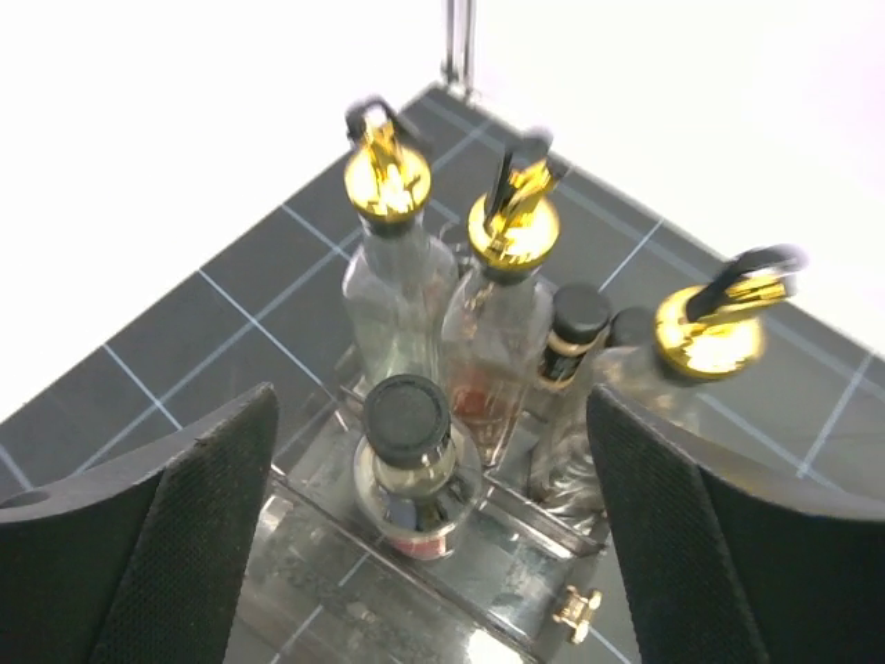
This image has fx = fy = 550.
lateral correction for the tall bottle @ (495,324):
28 millimetres to the right
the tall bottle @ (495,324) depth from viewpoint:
255 millimetres
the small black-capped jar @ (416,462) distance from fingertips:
51 millimetres
